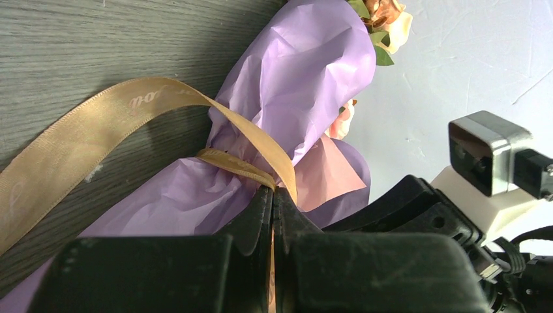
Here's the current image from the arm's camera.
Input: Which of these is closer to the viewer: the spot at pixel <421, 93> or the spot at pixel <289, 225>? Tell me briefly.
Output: I'd say the spot at pixel <289, 225>.
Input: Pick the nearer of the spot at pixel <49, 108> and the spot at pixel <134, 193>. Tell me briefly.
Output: That would be the spot at pixel <49, 108>.
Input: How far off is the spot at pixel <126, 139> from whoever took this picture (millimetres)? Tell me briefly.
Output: Looks like 151 millimeters.
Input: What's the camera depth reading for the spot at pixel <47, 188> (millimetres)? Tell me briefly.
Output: Its depth is about 117 millimeters.
